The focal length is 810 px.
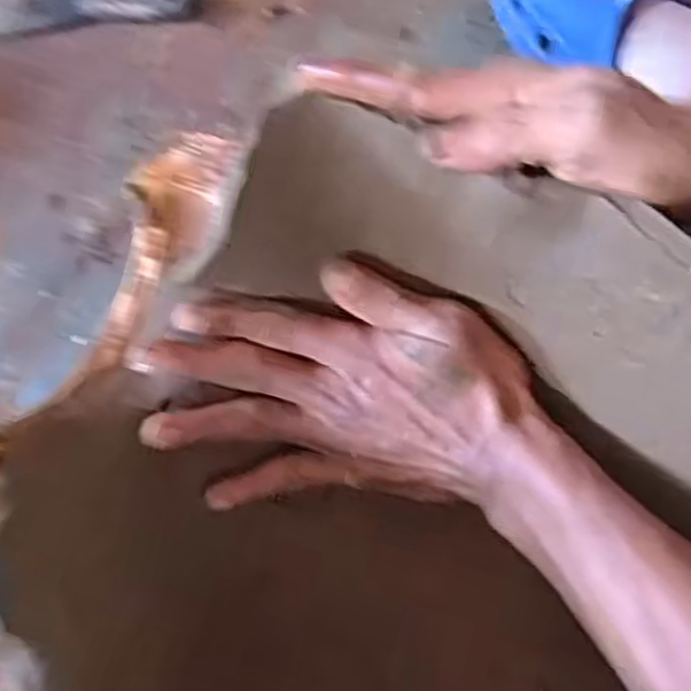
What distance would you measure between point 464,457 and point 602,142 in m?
0.164

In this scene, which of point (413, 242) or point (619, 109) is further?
point (413, 242)

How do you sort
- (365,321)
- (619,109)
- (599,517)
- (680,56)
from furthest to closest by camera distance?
(680,56), (365,321), (599,517), (619,109)

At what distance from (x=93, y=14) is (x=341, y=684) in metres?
0.486

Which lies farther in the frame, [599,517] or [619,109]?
[599,517]

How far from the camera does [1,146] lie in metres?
0.567

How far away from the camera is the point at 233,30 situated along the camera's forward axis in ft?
1.952

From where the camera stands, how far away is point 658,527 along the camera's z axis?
0.343m

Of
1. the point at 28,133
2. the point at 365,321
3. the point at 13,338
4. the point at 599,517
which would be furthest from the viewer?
the point at 28,133

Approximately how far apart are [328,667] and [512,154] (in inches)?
9.32

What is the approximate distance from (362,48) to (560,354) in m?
0.316

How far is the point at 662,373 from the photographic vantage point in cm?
34.5

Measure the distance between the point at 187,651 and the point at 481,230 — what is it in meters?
0.215

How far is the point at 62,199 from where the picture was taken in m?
0.544

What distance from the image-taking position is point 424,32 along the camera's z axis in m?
0.578

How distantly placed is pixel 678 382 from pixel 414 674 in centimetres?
17.7

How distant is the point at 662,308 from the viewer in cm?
32.6

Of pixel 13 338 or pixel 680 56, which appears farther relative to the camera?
pixel 13 338

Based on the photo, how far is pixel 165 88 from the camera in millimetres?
576

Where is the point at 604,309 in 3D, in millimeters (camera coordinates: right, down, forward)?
(112, -16, 345)

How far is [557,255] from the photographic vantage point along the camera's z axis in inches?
13.41

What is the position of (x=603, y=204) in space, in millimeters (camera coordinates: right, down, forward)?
(103, -56, 314)

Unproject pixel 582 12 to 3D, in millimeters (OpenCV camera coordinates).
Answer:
(147, -206, 473)
